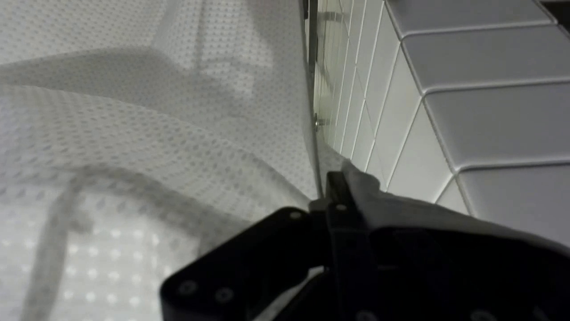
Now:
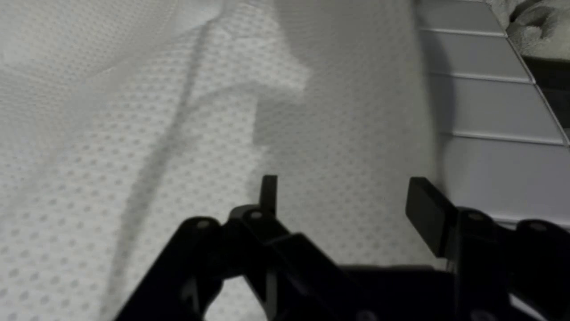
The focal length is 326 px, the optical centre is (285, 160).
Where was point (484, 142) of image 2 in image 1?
[518, 90]
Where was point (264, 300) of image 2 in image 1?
on the gripper
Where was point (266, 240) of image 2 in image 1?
on the gripper
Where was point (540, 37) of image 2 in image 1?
out of view
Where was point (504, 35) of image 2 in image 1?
out of view
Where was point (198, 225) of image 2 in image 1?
on the gripper
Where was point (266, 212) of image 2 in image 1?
on the gripper
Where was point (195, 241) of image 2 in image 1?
on the gripper
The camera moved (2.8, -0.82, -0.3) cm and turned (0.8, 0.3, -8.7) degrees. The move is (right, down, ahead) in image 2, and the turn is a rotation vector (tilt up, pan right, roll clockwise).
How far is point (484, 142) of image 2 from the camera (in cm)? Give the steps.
Same point in image 1: (518, 90)
Lens distortion: small
Without the rotation = (518, 90) rotated by (-0.8, -0.3, 8.7) degrees = (522, 131)
Disparity in x = 522 − 484 = 38 px
Pixels from centre = 522 − 285 = 237 px
Depth = (focal length × move right − pixels from centre × move ahead) ÷ disparity = (326 × 2.8 − 237 × (-0.3)) ÷ 38 = (912.8 − (-71.1)) ÷ 38 = 983.9 ÷ 38 = 25.9 cm
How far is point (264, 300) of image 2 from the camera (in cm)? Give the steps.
Same point in image 1: it moves with the camera, so can't triangulate
Depth by eye ≈ 10.9 cm
